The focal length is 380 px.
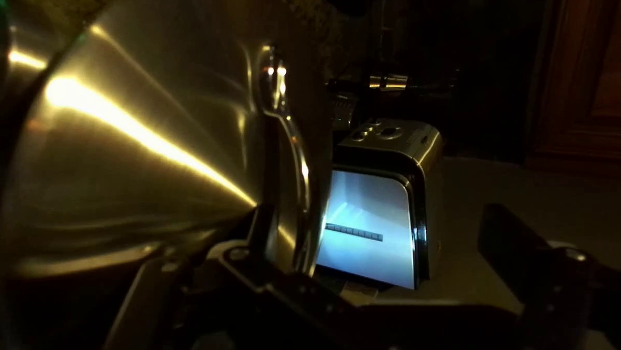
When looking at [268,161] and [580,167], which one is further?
[580,167]

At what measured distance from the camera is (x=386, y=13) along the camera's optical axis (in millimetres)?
1324

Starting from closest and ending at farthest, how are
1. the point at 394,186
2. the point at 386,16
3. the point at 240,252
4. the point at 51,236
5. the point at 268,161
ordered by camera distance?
the point at 51,236, the point at 240,252, the point at 268,161, the point at 394,186, the point at 386,16

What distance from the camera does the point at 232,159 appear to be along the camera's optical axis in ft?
0.46

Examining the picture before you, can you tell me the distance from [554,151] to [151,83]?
1.02 m

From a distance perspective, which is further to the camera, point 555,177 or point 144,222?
point 555,177

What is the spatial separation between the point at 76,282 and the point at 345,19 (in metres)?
1.07

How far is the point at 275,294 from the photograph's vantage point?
89 mm

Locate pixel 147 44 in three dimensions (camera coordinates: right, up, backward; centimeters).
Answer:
(-4.8, 3.8, -11.1)

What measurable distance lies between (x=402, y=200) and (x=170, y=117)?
42.8 centimetres

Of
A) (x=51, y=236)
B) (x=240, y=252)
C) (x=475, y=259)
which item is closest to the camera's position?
(x=51, y=236)

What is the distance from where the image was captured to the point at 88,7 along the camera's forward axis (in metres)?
0.41

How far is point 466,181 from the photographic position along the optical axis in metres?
0.92

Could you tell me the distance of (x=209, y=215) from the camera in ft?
0.45

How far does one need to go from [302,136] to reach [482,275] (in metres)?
0.55

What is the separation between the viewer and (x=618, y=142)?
0.86 meters

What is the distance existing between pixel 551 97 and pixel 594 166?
0.19 metres

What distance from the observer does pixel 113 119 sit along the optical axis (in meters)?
0.10

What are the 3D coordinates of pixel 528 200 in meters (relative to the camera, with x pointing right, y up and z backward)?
(0.470, -0.056, -0.826)

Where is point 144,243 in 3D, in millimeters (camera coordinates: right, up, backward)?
(-51, -21, -117)

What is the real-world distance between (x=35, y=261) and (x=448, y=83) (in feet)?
4.29

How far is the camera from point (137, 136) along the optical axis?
0.11m

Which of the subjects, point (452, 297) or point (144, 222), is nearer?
point (144, 222)
